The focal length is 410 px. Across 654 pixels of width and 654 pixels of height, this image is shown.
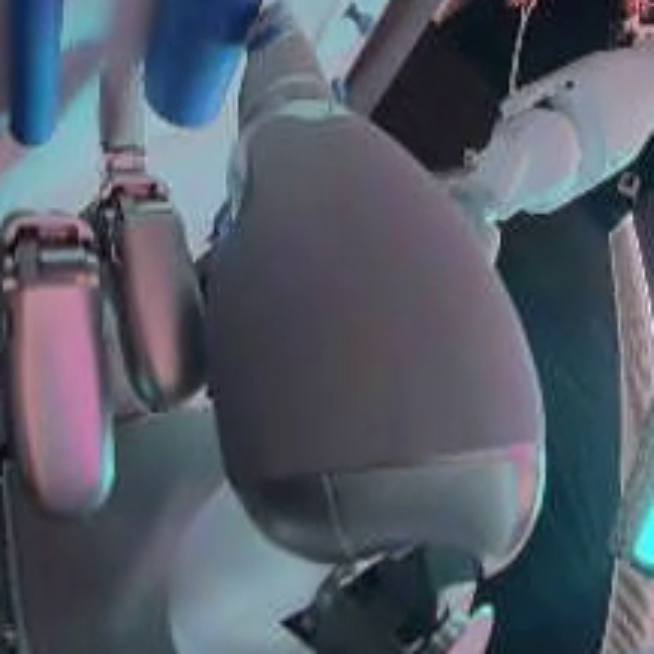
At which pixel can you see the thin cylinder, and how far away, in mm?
(34, 37), 63 mm

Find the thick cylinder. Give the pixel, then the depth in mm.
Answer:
[209,10], 99 mm

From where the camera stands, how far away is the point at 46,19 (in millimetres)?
62

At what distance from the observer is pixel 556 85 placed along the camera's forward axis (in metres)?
0.42

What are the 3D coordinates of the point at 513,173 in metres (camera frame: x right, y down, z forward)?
(0.203, -0.115, 0.407)

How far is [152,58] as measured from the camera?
11.7cm

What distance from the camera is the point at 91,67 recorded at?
0.10m

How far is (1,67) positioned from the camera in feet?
0.24

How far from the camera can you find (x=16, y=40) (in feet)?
0.20

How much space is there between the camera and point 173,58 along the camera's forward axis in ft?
0.37

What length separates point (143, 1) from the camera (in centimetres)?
10.1

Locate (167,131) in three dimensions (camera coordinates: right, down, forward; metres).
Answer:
(-0.074, -0.073, 0.171)

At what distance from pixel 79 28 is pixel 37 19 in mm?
33
